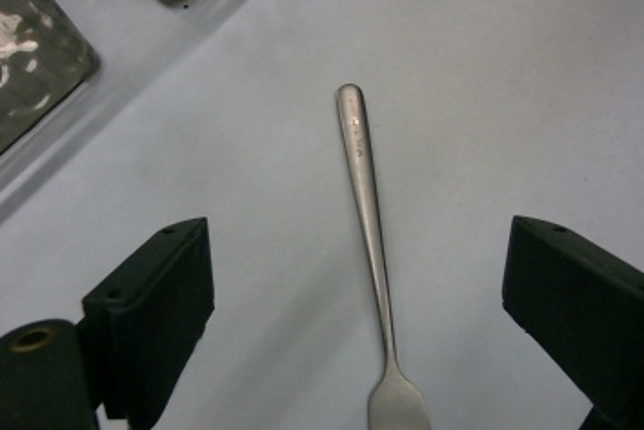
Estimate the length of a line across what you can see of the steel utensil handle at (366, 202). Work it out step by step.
True size ≈ 12.8 cm
Opposite edges: (347, 84), (393, 363)
Size in the image = √((393 − 347)² + (363 − 84)²) = 283 px
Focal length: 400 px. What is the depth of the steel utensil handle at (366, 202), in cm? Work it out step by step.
Depth = focal length × true size ÷ size in the image = 400 × 12.8 ÷ 283 = 18.1 cm
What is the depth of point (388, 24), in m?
0.20
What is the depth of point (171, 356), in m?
0.08
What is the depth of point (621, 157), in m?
0.19
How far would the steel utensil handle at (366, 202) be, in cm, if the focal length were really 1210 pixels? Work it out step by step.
Depth = focal length × true size ÷ size in the image = 1210 × 12.8 ÷ 283 = 54.7 cm
